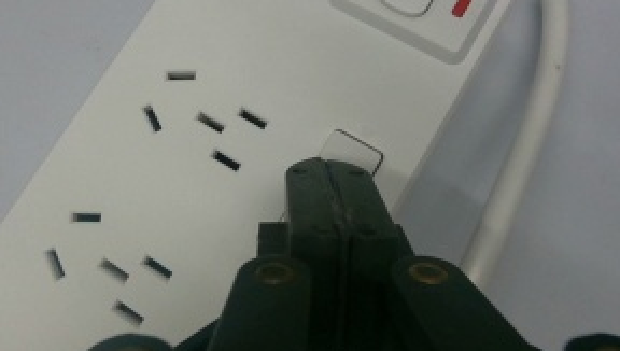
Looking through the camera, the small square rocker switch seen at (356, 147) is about 0.117 m away.
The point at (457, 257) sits 0.134 m from the camera.
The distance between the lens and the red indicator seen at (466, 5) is 0.122 m.
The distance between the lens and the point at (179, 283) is 0.111 m.
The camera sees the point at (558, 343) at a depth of 0.127 m.
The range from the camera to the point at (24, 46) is 0.160 m.
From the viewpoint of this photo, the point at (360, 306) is 0.076 m away.
